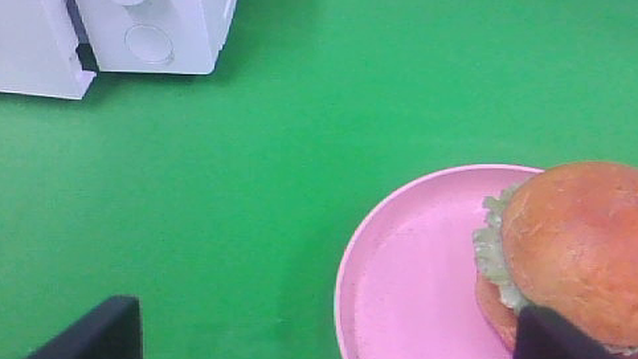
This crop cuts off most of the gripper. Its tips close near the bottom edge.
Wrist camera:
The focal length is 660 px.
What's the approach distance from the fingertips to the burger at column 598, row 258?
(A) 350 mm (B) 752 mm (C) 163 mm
(C) 163 mm
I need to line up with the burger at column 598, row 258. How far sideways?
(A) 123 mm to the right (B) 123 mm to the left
(A) 123 mm to the right
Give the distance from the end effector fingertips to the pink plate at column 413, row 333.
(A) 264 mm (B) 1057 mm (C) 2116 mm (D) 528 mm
(A) 264 mm
